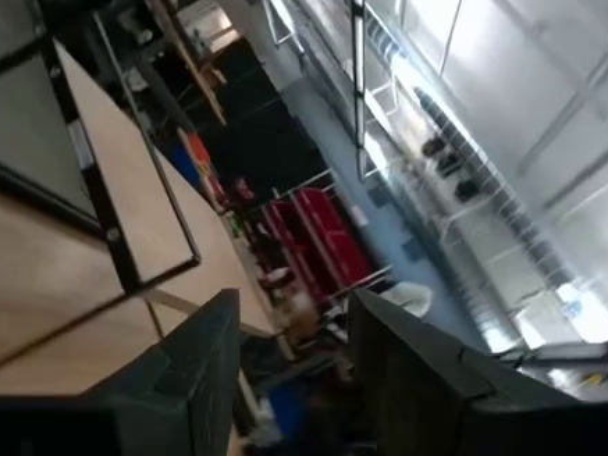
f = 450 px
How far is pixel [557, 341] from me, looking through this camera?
approx. 391.3 cm
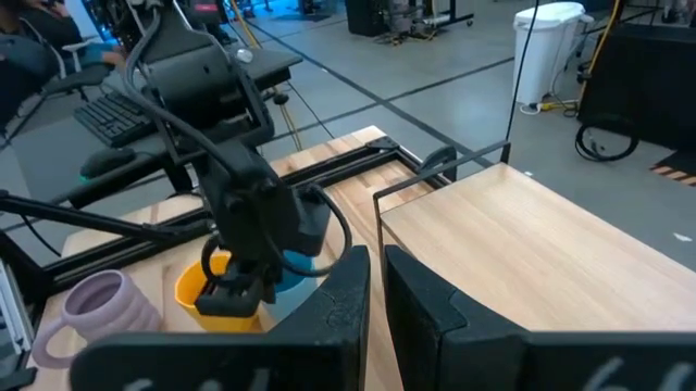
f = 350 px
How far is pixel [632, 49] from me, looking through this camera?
approx. 184.3 cm
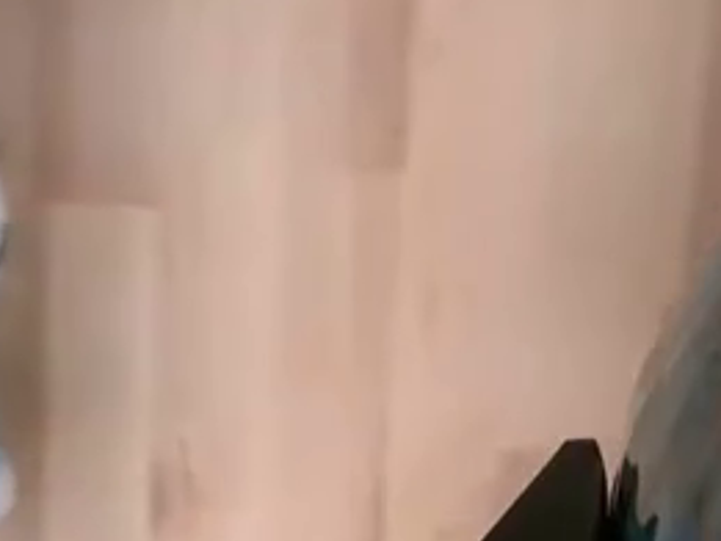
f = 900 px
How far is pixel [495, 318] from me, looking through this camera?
approx. 34.4 cm
